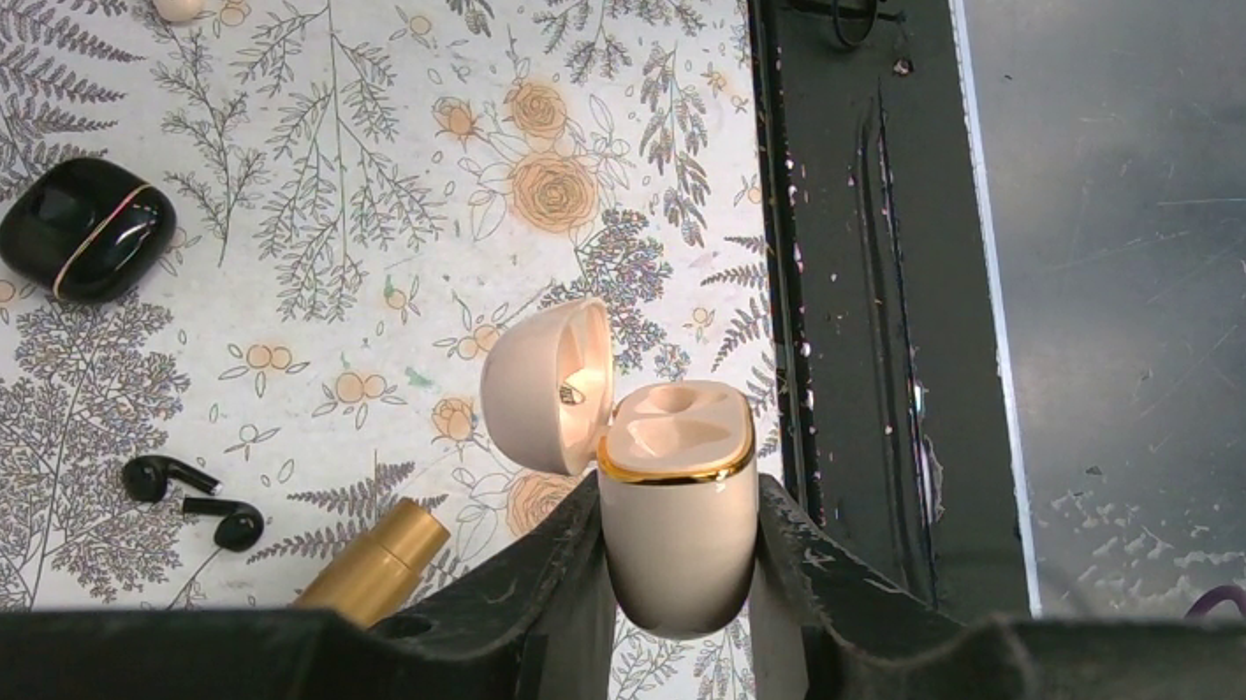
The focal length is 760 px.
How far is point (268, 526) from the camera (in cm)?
29.8
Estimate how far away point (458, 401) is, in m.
0.329
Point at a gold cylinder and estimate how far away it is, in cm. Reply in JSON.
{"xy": [365, 584], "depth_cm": 28.3}
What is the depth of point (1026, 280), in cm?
43.9
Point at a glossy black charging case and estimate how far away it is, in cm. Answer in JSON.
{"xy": [85, 229], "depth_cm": 27.3}
